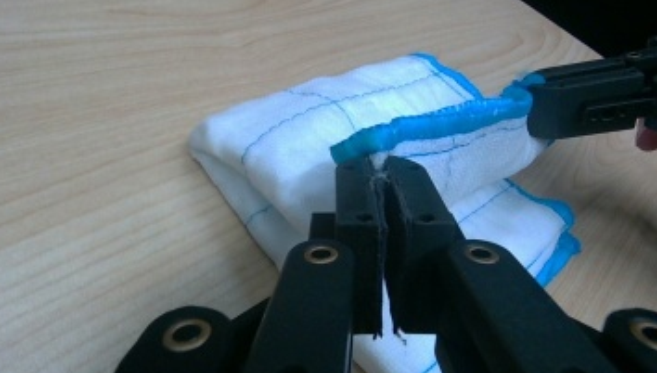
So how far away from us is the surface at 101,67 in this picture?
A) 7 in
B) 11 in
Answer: A
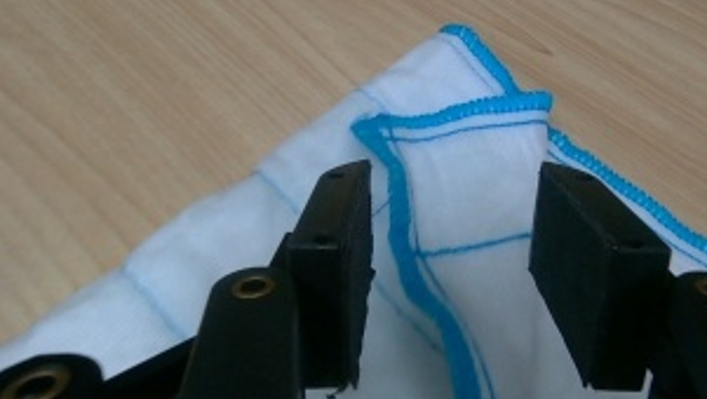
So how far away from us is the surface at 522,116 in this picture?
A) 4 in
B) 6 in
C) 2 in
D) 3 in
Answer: B
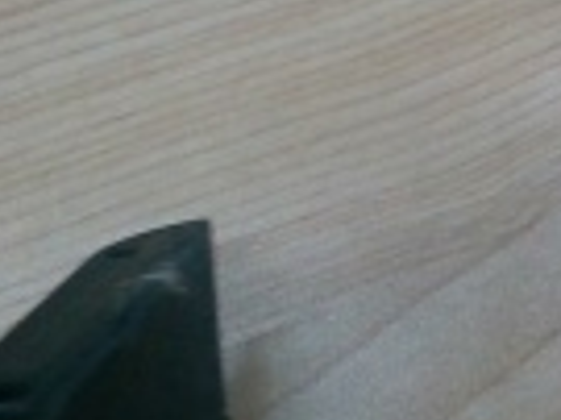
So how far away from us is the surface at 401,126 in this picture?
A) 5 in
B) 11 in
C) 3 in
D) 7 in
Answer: A
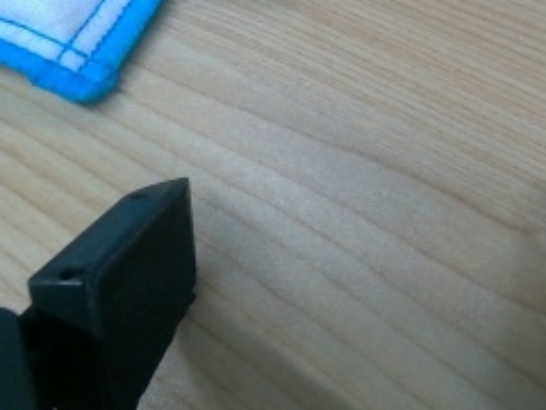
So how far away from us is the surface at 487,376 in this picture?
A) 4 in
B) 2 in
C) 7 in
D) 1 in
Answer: A
